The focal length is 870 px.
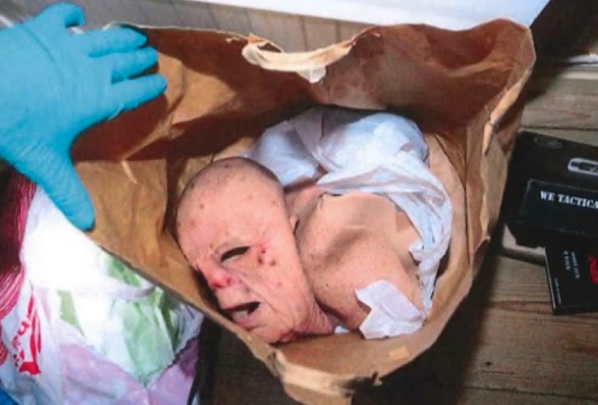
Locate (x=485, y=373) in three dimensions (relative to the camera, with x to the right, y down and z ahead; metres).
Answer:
(0.24, 0.22, 1.14)

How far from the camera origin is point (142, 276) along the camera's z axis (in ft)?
2.68

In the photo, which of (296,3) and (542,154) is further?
(542,154)

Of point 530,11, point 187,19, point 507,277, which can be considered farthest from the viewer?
point 507,277

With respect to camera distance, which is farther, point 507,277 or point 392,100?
point 507,277

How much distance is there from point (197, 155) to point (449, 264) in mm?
323

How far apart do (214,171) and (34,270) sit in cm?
23

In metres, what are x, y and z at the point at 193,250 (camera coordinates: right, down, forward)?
(-0.11, 0.05, 0.93)

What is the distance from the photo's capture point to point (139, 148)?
915mm

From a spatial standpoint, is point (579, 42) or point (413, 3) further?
point (579, 42)

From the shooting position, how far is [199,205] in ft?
3.01

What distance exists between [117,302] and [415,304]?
33 cm

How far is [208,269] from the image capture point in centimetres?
90

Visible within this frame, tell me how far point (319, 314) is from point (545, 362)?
36 cm

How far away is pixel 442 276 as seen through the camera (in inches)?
37.6

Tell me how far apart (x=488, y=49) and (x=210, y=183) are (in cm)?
32

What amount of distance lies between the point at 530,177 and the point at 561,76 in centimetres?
19

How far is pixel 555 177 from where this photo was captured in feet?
3.45

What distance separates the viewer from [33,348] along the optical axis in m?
1.00

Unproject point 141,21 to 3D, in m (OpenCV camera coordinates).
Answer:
(-0.18, -0.21, 1.00)

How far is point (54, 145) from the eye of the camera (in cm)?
82

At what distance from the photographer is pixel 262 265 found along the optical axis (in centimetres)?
92

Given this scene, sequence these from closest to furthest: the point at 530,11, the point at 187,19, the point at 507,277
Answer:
the point at 530,11, the point at 187,19, the point at 507,277
